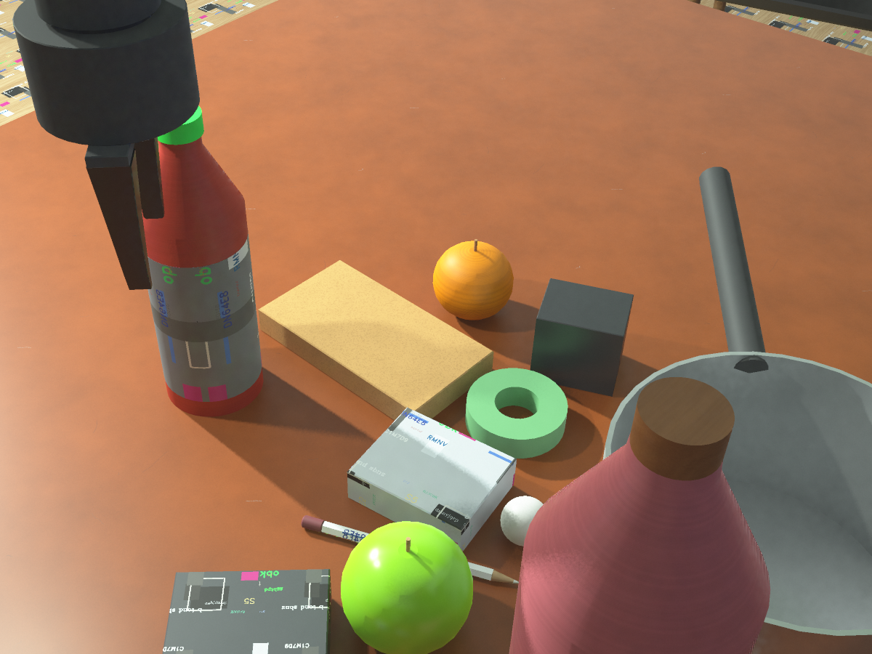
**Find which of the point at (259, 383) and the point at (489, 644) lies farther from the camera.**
the point at (259, 383)

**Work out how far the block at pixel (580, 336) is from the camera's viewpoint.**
~75.0 centimeters

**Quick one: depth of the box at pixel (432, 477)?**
~67.8 centimeters

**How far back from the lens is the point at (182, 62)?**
~47.4 centimeters

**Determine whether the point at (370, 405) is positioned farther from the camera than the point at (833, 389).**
yes

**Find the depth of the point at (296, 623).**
~58.9 centimeters

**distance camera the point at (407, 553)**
~57.9 centimeters

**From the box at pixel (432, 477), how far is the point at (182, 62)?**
~31.7 centimeters

